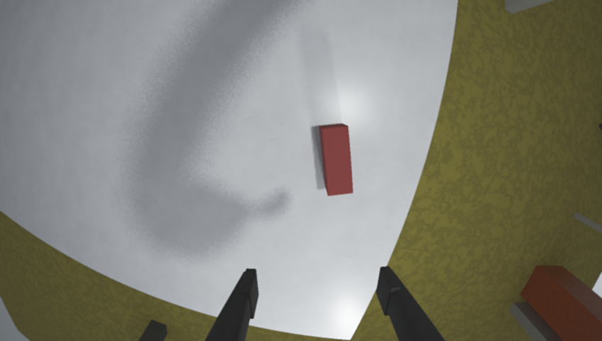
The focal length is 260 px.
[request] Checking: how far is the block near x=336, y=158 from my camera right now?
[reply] 350 millimetres
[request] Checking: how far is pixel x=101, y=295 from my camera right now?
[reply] 1640 millimetres
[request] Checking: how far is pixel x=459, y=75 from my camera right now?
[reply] 1230 millimetres
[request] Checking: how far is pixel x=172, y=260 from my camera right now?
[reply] 455 millimetres
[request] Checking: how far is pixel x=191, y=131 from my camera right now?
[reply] 395 millimetres
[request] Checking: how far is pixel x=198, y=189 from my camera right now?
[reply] 419 millimetres
